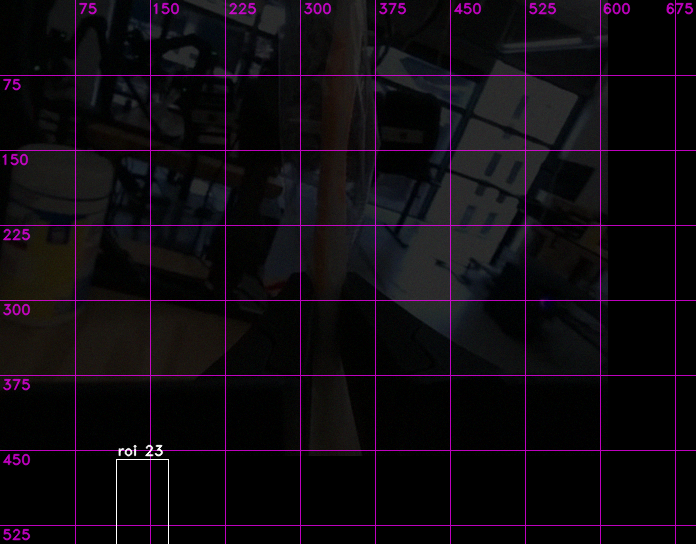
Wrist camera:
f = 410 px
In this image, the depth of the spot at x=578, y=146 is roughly 15ft.
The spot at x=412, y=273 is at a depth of 12ft.
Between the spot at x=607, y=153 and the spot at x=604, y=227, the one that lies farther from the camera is the spot at x=607, y=153.
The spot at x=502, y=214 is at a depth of 16ft.
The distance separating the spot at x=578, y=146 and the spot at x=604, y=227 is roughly 6ft.
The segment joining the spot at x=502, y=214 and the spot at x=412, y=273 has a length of 7ft.
